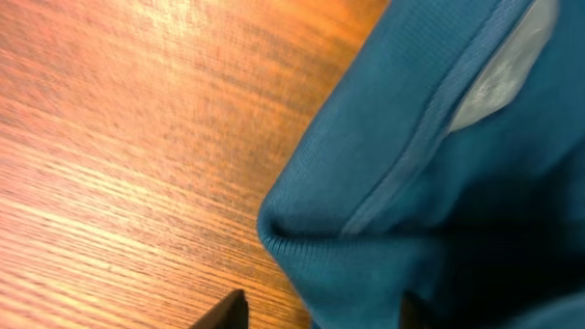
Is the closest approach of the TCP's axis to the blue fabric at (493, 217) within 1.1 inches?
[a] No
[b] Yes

[a] No

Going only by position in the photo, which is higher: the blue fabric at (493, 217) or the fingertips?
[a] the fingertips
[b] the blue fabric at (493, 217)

[b] the blue fabric at (493, 217)

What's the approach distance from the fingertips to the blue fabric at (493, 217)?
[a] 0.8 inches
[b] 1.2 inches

[b] 1.2 inches

